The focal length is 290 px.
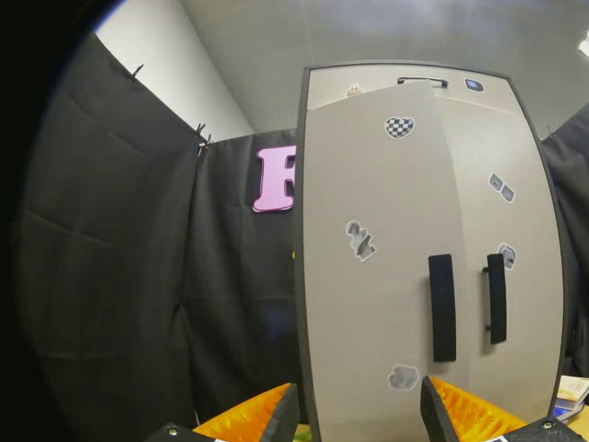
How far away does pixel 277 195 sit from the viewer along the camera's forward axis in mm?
1316

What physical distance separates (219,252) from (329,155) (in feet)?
3.18

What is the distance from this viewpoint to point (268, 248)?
123.6 centimetres

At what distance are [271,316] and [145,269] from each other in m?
0.60

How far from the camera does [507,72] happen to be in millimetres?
2202

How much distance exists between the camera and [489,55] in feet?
6.82

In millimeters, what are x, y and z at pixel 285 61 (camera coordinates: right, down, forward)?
(-225, -2089, 2852)

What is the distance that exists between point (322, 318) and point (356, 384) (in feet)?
0.40

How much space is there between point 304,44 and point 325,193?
2992 millimetres

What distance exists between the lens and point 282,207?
128.6 centimetres

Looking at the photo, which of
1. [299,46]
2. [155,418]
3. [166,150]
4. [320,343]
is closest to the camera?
[320,343]

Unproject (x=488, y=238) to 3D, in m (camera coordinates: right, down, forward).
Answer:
(0.291, 0.025, 0.360)

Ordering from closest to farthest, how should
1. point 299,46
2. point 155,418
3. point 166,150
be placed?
point 155,418
point 166,150
point 299,46

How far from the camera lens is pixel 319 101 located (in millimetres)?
549

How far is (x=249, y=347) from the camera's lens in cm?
112.1

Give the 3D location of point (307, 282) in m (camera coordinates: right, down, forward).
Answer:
(0.018, 0.103, 0.415)

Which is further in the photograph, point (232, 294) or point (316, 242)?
point (232, 294)

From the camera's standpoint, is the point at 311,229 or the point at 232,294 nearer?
the point at 311,229

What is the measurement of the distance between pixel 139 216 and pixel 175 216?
0.22 metres

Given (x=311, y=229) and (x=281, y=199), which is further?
(x=281, y=199)

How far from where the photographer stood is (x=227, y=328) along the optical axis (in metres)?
1.17

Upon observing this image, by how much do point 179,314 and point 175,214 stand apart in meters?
0.54

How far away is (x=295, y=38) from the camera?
2.48 meters
